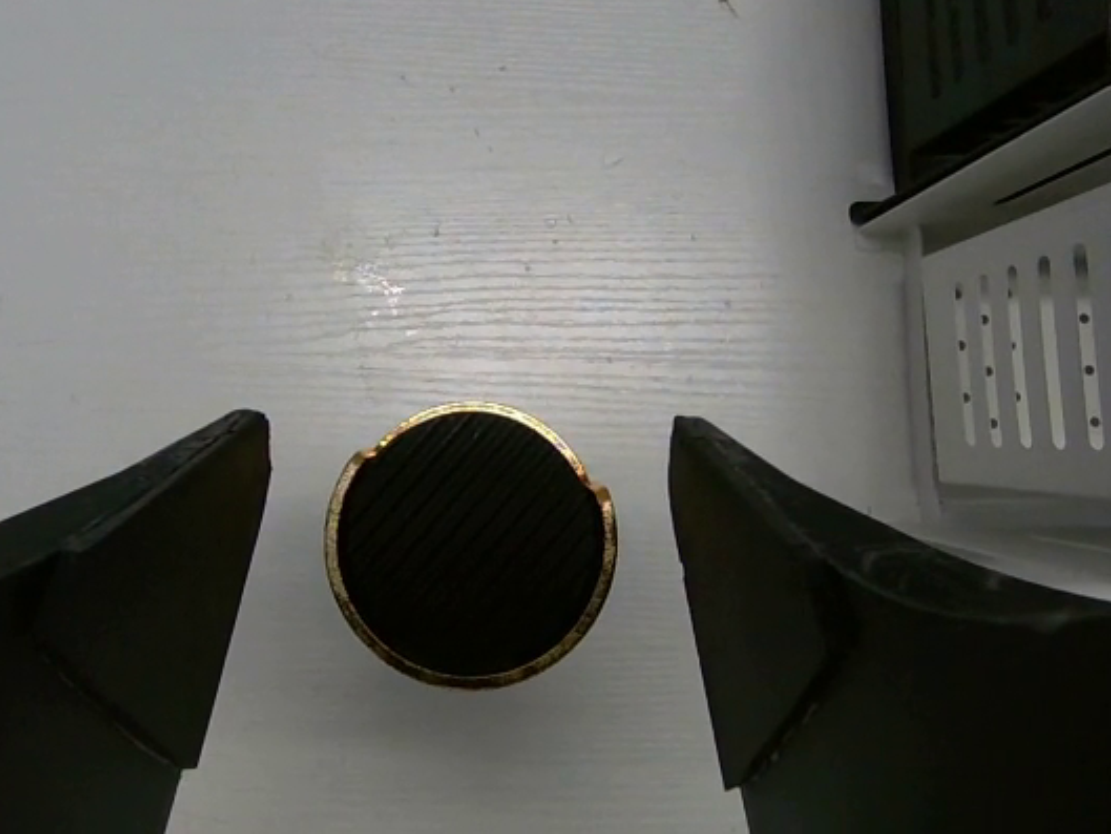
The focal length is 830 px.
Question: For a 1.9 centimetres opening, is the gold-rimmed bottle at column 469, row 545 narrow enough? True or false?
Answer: false

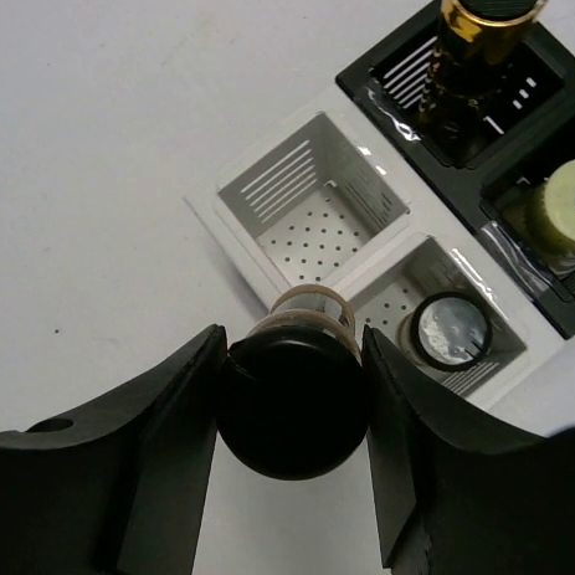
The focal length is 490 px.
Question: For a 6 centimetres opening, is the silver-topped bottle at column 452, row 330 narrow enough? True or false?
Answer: true

